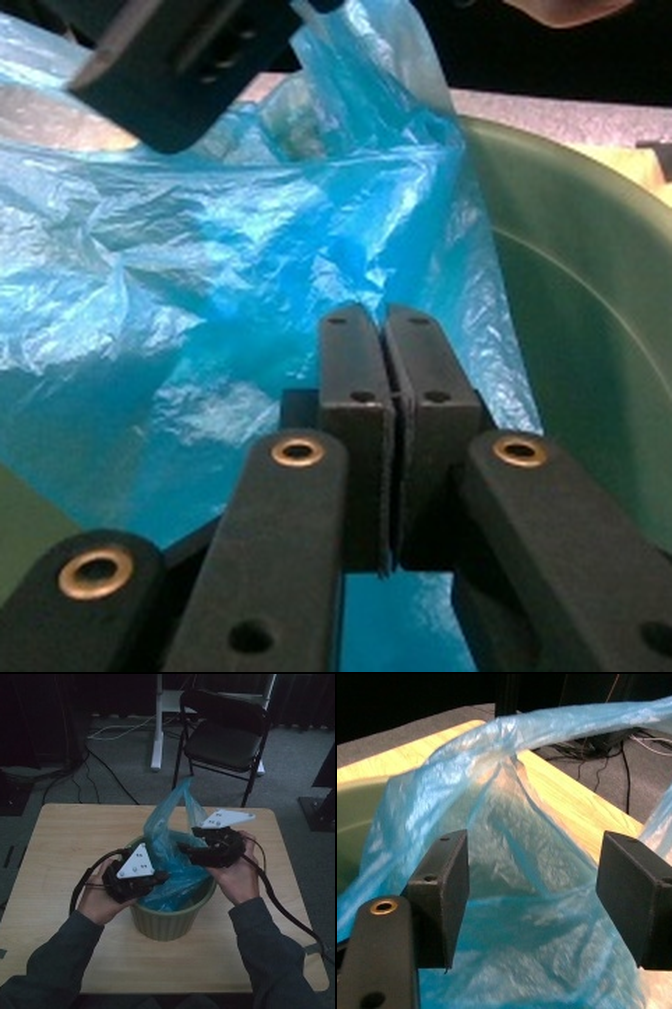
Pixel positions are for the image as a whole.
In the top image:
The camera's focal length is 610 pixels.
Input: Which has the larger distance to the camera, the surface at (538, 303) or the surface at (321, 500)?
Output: surface at (538, 303)
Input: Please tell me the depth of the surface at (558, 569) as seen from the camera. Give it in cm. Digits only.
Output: 5.4
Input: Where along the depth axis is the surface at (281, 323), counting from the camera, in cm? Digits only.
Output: 12.8
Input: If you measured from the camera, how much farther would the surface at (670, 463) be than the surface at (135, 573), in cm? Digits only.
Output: 10.1
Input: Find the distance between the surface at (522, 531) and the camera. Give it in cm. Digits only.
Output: 5.9
